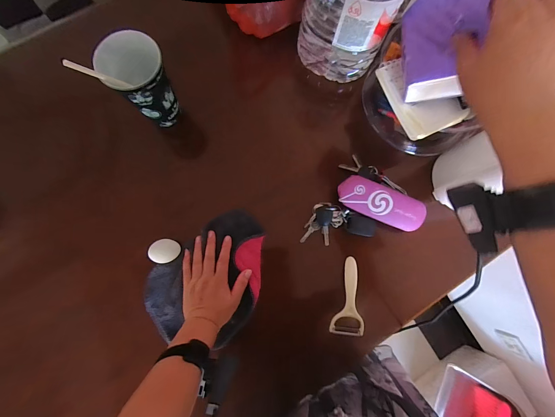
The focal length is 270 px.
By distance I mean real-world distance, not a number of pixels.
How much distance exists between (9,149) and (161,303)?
2.104 ft

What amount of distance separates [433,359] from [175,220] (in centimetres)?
121.8

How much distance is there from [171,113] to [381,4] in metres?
0.384

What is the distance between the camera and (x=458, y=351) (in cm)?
112.7

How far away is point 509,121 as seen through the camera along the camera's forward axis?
23.6cm

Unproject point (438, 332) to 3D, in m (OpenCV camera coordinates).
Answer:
(0.693, 0.533, 1.169)

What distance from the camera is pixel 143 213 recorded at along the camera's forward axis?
54.7cm

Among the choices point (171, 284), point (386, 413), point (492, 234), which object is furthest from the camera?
point (171, 284)

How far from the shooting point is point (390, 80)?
0.454m

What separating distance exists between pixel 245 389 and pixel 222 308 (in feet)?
0.510

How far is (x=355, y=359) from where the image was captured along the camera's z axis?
52.0cm

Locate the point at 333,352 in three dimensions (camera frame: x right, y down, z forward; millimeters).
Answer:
(111, 285, 535)

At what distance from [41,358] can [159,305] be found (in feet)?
0.765

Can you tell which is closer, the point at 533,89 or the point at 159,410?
the point at 533,89

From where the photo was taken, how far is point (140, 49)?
1.383 ft

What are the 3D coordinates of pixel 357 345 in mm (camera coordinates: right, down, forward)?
(157, 269, 533)

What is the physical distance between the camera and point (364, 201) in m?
0.489

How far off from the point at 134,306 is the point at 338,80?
600 millimetres

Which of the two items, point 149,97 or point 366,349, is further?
point 366,349

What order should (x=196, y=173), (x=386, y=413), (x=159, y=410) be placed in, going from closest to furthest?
(x=159, y=410) < (x=386, y=413) < (x=196, y=173)

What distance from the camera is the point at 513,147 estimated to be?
238mm

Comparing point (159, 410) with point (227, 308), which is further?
point (227, 308)

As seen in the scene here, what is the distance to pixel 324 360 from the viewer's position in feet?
1.727
